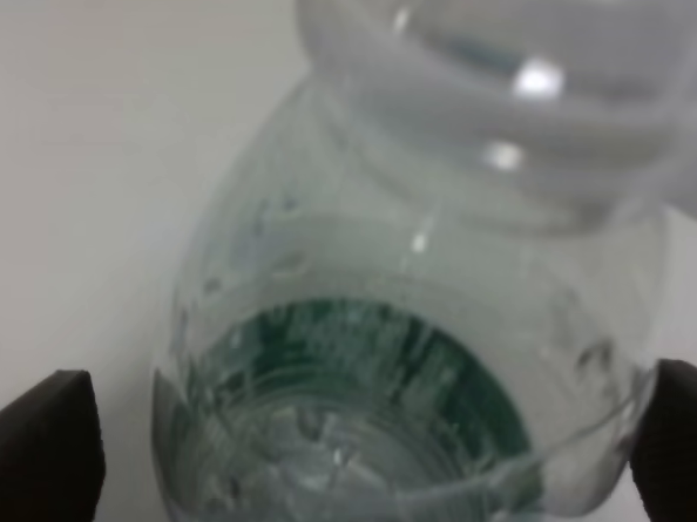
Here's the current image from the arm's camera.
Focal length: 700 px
The depth of point (204, 39) exceeds that of point (306, 212) by 6.4 cm.
The distance from the camera to point (41, 126) comes out to 25.2 cm.
Point (86, 318) is at a depth of 20.3 cm.
The camera sees point (117, 459) at a depth of 17.8 cm.
Behind point (42, 351), at a greater camera distance, sits point (211, 258), by 3.0 cm.
distance from point (204, 39) to point (306, 212) is roughly 11.3 cm
The distance separating point (86, 318) and point (42, 351) is roughly 1.5 cm.
The straight-line distance between point (211, 258) and point (117, 459) is 7.0 cm.
